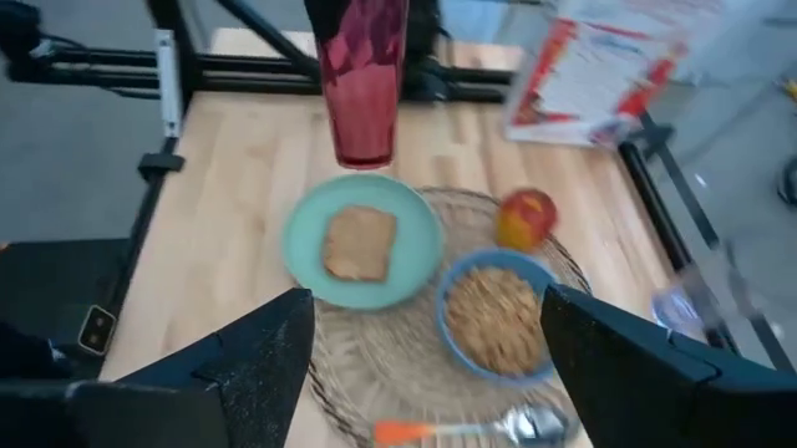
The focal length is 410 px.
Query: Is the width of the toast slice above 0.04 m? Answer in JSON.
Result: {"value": true}
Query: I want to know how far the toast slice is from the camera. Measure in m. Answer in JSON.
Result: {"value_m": 0.524}
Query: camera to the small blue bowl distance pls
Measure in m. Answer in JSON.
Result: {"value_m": 0.473}
